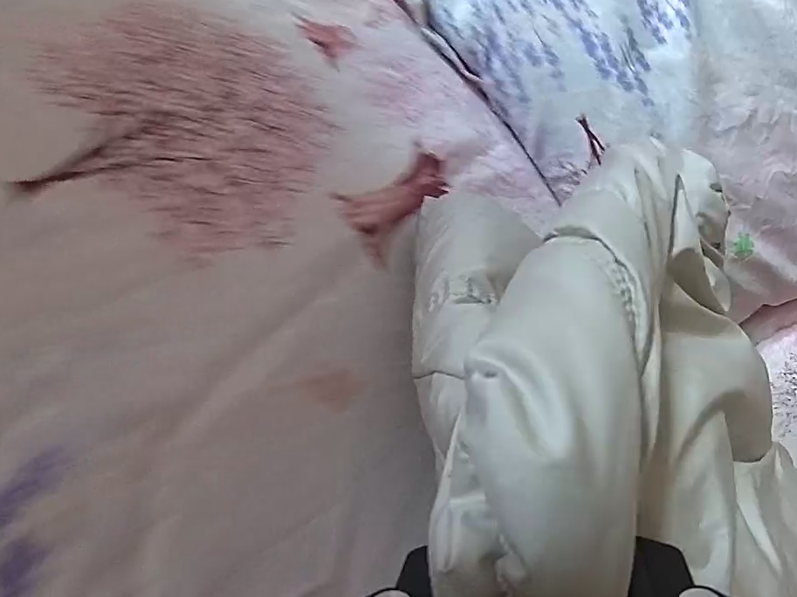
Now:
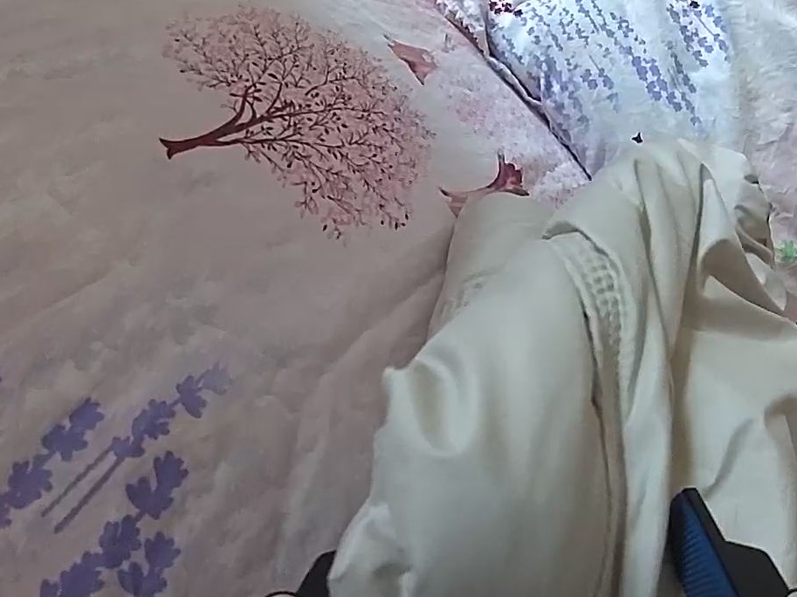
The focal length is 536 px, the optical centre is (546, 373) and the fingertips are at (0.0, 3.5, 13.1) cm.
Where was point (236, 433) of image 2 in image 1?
[82, 512]
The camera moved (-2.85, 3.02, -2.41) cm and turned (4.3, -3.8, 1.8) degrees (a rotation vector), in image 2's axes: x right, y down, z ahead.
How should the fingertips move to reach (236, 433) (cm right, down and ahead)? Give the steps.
Match in image 1: (82, 512)
Lens distortion: too large to triangulate
Depth by eye ≈ 12.2 cm
Right of the camera ≈ -8.1 cm
Down from the camera ≈ 1.5 cm
Offset = (right, down, depth) - fingertips = (-8.1, 1.5, 12.2) - (0.0, 3.5, 13.1) = (-8.1, -2.0, -0.9) cm
Between the fingers? no
